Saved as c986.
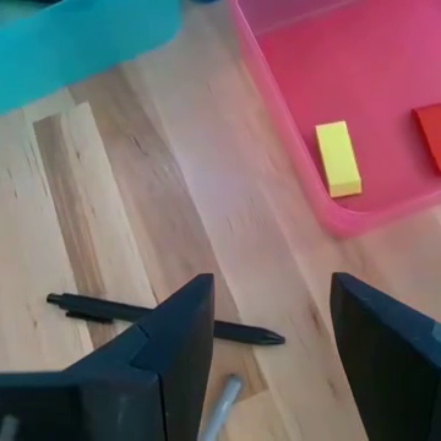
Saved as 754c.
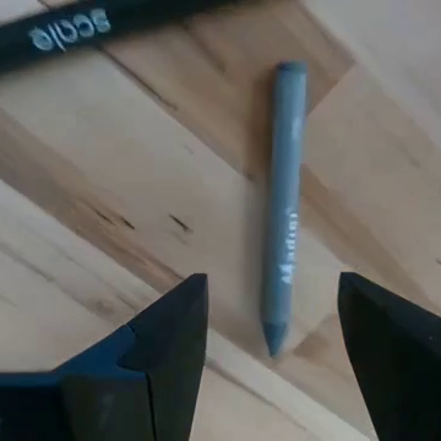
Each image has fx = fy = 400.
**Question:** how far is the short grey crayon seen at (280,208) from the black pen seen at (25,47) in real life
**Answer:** 7.5 cm

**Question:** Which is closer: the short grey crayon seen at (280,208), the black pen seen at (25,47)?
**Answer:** the black pen

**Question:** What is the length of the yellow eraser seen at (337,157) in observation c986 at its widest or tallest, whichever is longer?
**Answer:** 5.1 cm

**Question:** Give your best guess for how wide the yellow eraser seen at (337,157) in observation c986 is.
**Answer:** 2.1 cm

